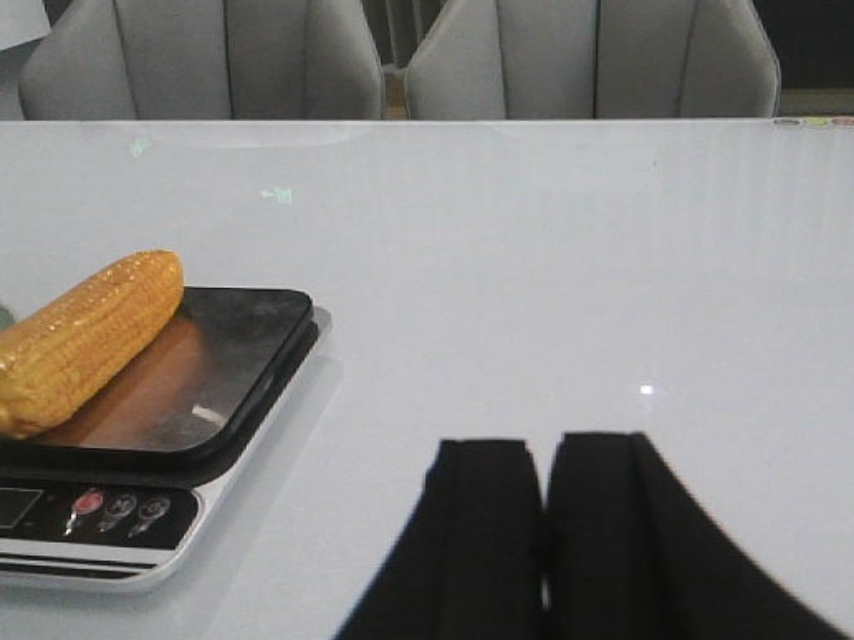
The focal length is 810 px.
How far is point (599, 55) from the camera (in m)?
1.151
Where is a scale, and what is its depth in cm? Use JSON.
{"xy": [108, 496], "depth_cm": 34.2}
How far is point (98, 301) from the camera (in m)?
0.387
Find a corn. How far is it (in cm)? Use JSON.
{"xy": [63, 351], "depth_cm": 35.8}
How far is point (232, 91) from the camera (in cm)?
121.5
